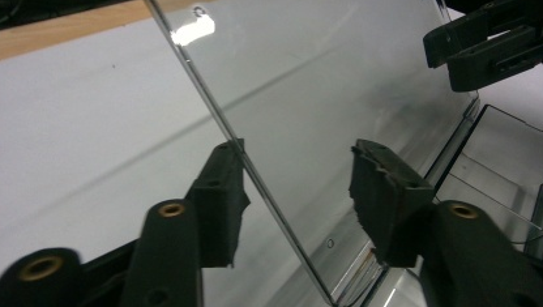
In the actual world, the surface at <478, 84> is how far from the surface at <78, 101> in metres? Format: JSON
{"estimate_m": 0.274}
Let me know the depth of the surface at <15, 212>. Answer in metres. Format: JSON
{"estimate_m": 0.157}
Which is closest to the camera between the surface at <478, 84> and the surface at <93, 15>? Format: JSON
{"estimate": "surface at <478, 84>"}
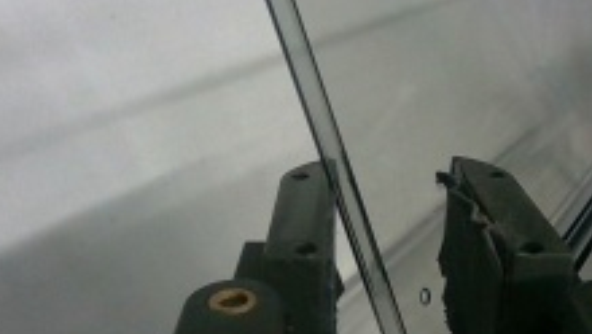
In the actual world, the surface at <157, 316> is how far from the surface at <14, 68> in metres? Format: JSON
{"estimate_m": 0.062}
Let me know the depth of the surface at <14, 68>. Answer in metres. Format: JSON
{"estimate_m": 0.131}
Which is closest to the camera between the surface at <92, 189> and the surface at <243, 12>? Format: JSON
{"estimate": "surface at <92, 189>"}
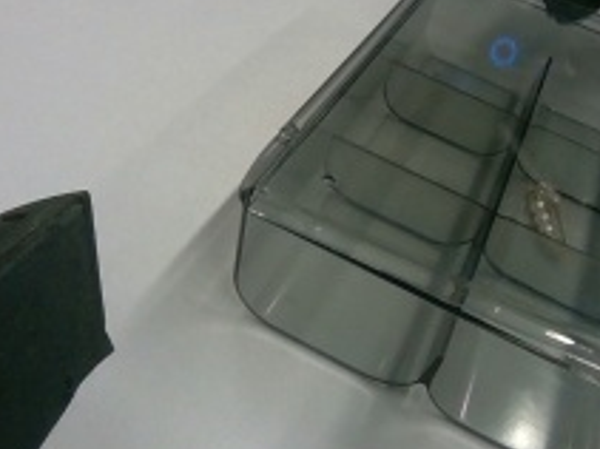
In the actual world, the surface at <561, 152> is how far from the surface at <487, 89> in metres? Format: JSON
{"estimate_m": 0.071}
Let me know the depth of the surface at <561, 152>. Answer in metres. Format: JSON
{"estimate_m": 0.235}
Which is closest to the camera between the surface at <487, 89> and the surface at <445, 260>? Format: JSON
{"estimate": "surface at <445, 260>"}
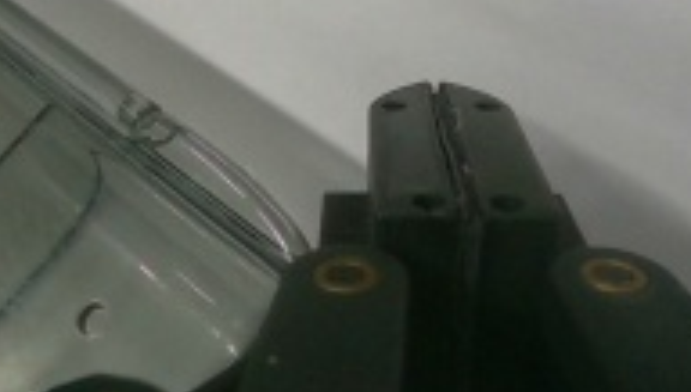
In the actual world, the surface at <347, 357> is how far from the surface at <660, 249> in metres? Format: JSON
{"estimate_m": 0.073}
Let me know the depth of the surface at <660, 249>. Answer in metres. Format: JSON
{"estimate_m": 0.119}
Which is closest to the camera between the surface at <246, 1> and the surface at <689, 210>? Format: JSON
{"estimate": "surface at <689, 210>"}
